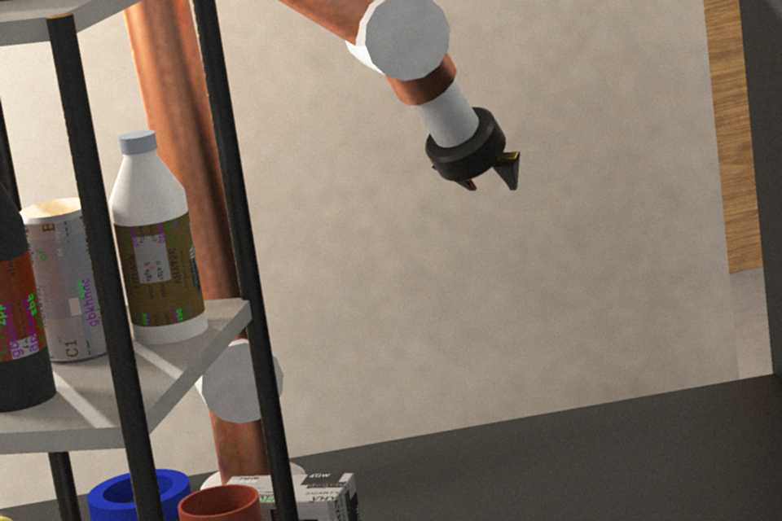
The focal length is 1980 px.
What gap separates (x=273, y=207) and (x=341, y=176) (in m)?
0.090

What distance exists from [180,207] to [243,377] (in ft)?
1.407

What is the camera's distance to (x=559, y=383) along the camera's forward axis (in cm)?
246.9

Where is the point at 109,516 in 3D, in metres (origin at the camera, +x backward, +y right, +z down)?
(-2.065, -0.294, 0.268)

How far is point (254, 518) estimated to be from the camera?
1.836m

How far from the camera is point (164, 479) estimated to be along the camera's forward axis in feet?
7.009

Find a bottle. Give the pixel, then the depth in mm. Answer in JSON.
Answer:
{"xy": [155, 246], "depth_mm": 1579}

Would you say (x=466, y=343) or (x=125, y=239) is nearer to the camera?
(x=125, y=239)

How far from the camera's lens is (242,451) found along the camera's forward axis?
201.8cm

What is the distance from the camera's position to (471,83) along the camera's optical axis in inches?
92.92

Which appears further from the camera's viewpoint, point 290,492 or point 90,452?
point 90,452

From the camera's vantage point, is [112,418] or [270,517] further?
[270,517]

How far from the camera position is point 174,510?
2076mm

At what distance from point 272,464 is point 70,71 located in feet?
1.676

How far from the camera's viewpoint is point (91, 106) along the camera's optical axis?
90.93 inches

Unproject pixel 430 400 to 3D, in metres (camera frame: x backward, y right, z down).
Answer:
(-2.453, 0.049, 0.174)

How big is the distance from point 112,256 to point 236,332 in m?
0.290

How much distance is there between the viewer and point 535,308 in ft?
8.008
